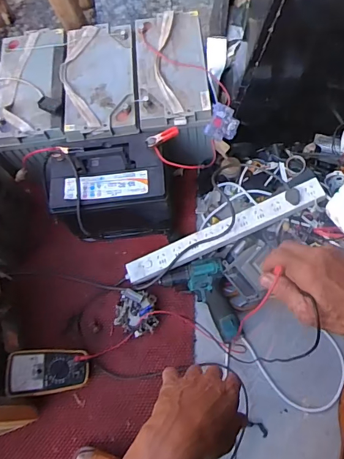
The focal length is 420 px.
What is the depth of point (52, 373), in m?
0.890
